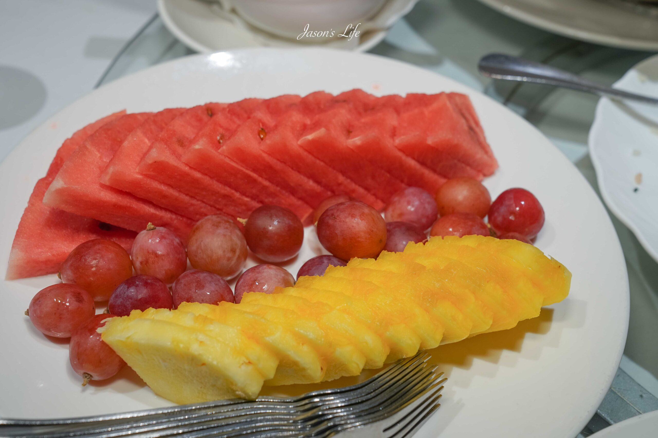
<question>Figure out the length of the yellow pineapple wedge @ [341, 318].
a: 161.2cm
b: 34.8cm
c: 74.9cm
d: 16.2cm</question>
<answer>d: 16.2cm</answer>
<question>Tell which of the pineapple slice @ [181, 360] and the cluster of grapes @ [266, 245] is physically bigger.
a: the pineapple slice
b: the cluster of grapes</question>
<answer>b: the cluster of grapes</answer>
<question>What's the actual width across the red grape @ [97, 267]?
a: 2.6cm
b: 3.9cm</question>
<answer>a: 2.6cm</answer>
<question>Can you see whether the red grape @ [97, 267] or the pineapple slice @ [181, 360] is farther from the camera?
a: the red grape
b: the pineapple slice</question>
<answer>a: the red grape</answer>
